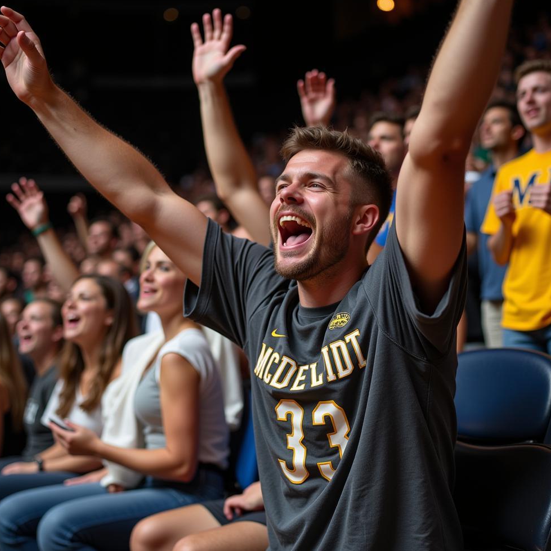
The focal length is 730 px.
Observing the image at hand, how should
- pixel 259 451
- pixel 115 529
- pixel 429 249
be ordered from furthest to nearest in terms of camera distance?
pixel 115 529
pixel 259 451
pixel 429 249

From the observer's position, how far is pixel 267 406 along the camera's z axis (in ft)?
5.37

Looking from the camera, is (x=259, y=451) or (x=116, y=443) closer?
(x=259, y=451)

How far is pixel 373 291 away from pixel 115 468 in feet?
4.97

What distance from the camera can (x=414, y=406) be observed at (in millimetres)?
1416

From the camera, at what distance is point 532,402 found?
1697mm

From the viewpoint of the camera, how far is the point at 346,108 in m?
10.7

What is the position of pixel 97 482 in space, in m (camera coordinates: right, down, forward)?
(-0.69, 0.80, 2.82)

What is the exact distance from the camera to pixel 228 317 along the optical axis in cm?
186

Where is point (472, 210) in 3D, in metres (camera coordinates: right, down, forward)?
(0.96, -0.32, 3.57)

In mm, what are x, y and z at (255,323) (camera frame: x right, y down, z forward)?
(-49, 117, 1766)

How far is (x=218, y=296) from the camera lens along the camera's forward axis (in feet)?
6.07

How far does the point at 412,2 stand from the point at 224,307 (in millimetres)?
12084

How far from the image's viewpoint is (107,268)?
15.3 ft

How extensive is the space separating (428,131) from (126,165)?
33.4 inches

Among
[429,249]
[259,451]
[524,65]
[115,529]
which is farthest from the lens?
[524,65]

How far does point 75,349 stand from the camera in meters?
3.45

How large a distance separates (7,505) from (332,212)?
5.79 ft

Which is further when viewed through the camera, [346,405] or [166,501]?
[166,501]

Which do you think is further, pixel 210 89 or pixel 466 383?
pixel 210 89

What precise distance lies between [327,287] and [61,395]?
2040 millimetres

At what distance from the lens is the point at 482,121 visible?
3.86m

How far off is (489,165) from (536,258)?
1.61 m
